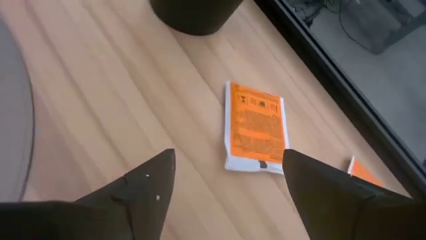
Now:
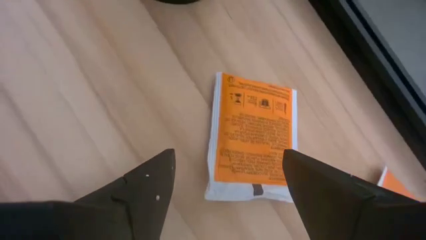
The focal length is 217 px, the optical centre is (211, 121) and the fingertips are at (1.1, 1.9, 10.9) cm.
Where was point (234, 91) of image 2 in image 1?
[240, 94]
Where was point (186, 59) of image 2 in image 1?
[204, 73]
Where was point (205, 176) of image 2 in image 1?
[223, 153]
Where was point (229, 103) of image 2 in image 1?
[237, 102]
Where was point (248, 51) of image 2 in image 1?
[247, 69]
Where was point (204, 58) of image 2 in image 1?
[216, 72]
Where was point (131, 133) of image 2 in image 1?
[168, 122]
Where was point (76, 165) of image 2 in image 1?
[129, 144]
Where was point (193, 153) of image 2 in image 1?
[212, 137]
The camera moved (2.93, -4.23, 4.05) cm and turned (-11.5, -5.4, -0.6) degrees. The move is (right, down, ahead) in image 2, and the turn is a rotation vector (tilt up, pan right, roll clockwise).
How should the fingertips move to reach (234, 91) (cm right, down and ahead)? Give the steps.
Same point in image 1: (240, 94)
Lens distortion: small
Without the rotation = (240, 94) rotated by (11.5, 5.4, 0.6) degrees = (264, 47)
Disparity in y = 47 − 91 = -44 px
Pixels from centre = 47 − 121 = -74 px
Depth = (focal length × move down − pixels from centre × move ahead) ÷ disparity = (217 × (-4.23) − (-74) × 4.05) ÷ (-44) = (-917.91 − (-299.7)) ÷ (-44) = -618.21 ÷ (-44) = 14.1 cm
Right of the camera = (x − centre x) × depth ÷ focal length = (234 − 211) × 14.1 ÷ 217 = 1.5 cm
Down from the camera = (y − centre y) × depth ÷ focal length = (91 − 121) × 14.1 ÷ 217 = -1.9 cm
From the fingertips = (right, down, depth) − fingertips = (1.5, -1.9, 14.1) − (1.1, 1.9, 10.9) = (0.4, -3.8, 3.2) cm
Between the fingers? no
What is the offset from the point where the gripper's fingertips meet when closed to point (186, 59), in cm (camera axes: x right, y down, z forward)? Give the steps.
Same point in image 1: (204, 73)
Lens distortion: small
Without the rotation = (204, 73) rotated by (11.5, 5.4, 0.6) degrees = (226, 24)
Disparity in x = 226 − 186 = 40 px
Pixels from centre = 226 − 211 = 15 px
Depth = (focal length × move right − pixels from centre × move ahead) ÷ disparity = (217 × 2.93 − 15 × 4.05) ÷ 40 = (635.81 − 60.75) ÷ 40 = 575.06 ÷ 40 = 14.4 cm
Right of the camera = (x − centre x) × depth ÷ focal length = (186 − 211) × 14.4 ÷ 217 = -1.7 cm
Down from the camera = (y − centre y) × depth ÷ focal length = (59 − 121) × 14.4 ÷ 217 = -4.1 cm
From the fingertips = (right, down, depth) − fingertips = (-1.7, -4.1, 14.4) − (1.1, 1.9, 10.9) = (-2.8, -6.0, 3.5) cm
Between the fingers? no
